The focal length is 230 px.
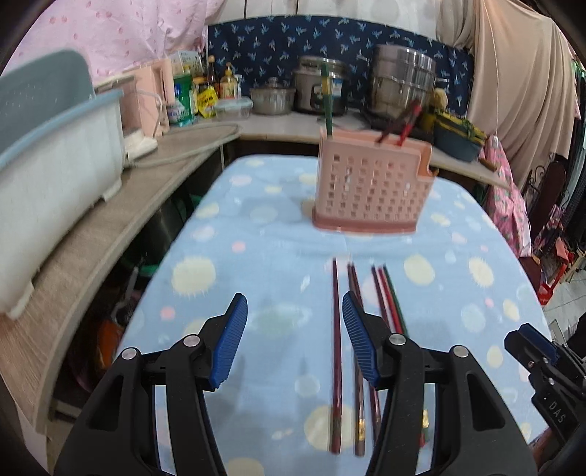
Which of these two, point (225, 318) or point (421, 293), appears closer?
point (225, 318)

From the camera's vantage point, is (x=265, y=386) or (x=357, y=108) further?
(x=357, y=108)

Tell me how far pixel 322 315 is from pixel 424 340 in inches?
5.10

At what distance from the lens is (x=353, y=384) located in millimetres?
182

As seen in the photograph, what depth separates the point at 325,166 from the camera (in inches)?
11.35

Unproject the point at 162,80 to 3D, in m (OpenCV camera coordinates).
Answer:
(-0.373, -0.444, 0.439)

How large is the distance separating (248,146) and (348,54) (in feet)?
2.513

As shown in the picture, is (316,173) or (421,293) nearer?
(421,293)

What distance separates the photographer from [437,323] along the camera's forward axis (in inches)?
9.01

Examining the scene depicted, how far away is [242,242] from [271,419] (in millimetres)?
237

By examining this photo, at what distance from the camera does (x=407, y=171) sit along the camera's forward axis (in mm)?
278

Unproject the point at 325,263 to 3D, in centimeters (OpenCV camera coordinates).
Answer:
(4.2, 3.4, 30.1)

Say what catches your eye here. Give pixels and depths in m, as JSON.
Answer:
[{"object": "pink basket", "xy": [370, 190], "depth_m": 0.307}, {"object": "chopsticks", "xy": [336, 330], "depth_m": 0.229}, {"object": "spotted cloth", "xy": [256, 256], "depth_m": 0.303}]

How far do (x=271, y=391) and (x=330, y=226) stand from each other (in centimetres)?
25.1

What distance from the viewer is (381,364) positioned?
66 mm

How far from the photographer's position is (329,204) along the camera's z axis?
32.9cm

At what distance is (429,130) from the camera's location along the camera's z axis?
74.8 cm

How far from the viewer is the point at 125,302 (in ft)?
1.383
